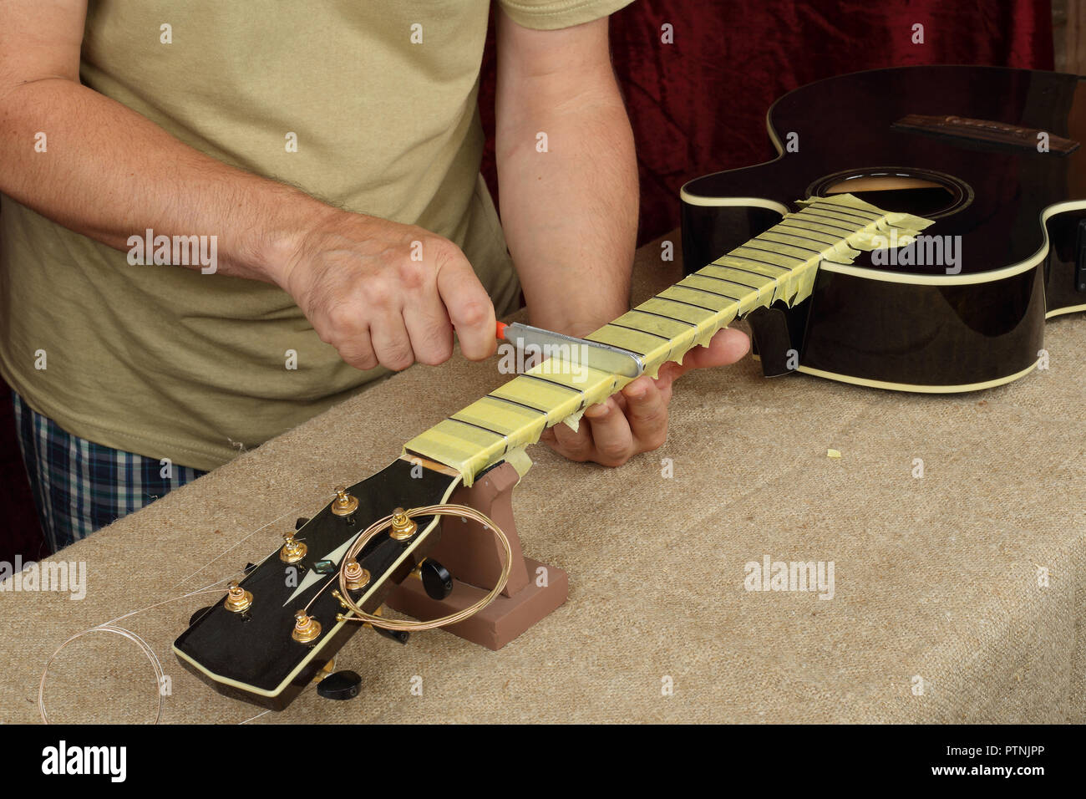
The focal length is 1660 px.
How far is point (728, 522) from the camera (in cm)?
103.8
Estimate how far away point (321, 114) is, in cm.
118.1
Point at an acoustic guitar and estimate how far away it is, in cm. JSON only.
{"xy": [688, 315], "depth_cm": 106.8}
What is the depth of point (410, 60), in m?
1.221
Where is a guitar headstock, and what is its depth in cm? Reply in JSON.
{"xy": [308, 585], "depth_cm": 88.9}
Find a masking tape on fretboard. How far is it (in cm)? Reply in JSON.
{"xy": [665, 329], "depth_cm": 104.8}
